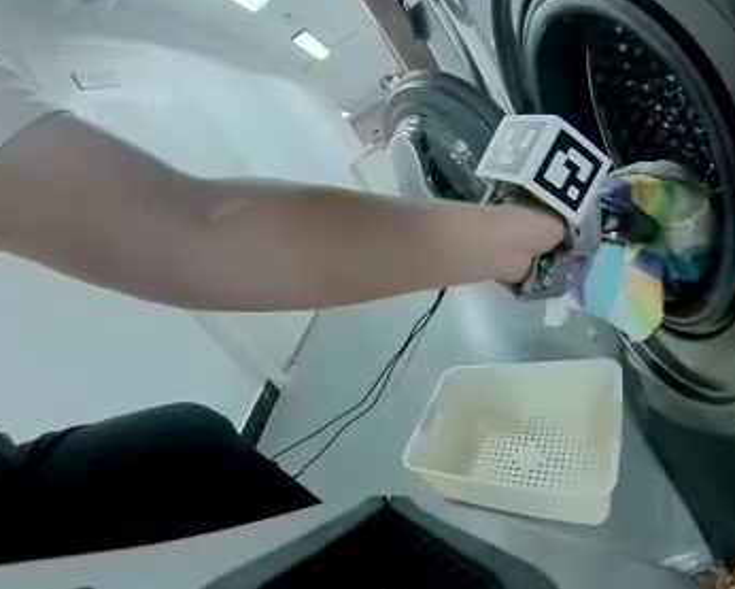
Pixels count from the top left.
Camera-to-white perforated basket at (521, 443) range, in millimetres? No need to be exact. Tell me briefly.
Close to 580 mm.
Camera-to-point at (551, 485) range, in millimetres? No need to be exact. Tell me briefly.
Close to 464 mm.
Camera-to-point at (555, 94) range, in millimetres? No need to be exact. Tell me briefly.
Close to 369 mm.
